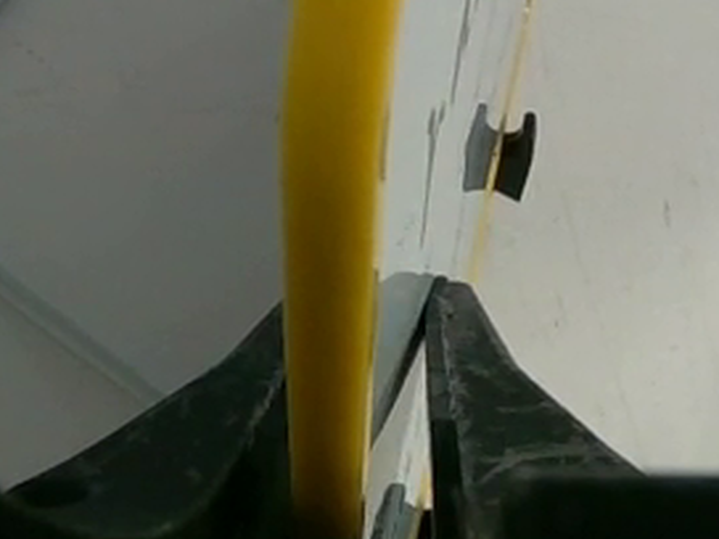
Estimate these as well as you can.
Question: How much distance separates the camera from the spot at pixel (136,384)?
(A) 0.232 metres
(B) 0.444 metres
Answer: A

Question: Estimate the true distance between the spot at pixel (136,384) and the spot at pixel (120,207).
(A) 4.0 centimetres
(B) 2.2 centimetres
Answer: A

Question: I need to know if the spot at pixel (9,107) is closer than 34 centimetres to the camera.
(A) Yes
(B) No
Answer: A

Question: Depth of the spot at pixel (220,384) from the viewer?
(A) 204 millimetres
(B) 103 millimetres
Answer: B

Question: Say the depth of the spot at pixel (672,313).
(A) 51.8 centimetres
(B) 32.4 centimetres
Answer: A

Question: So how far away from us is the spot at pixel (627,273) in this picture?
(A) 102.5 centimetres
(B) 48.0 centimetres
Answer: B

